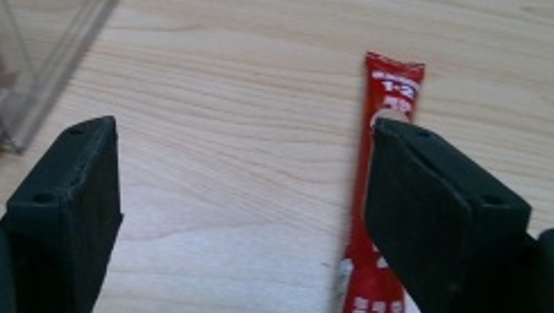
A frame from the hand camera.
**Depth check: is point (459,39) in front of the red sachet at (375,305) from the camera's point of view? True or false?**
False

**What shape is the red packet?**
It is a long, narrow strip.

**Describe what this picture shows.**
Two black gripper fingers are above a light wood-grain surface with a slim red packet on it, and part of a clear object is at the upper left.

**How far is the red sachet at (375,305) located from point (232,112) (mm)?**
99 millimetres

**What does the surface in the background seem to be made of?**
Light-coloured wood

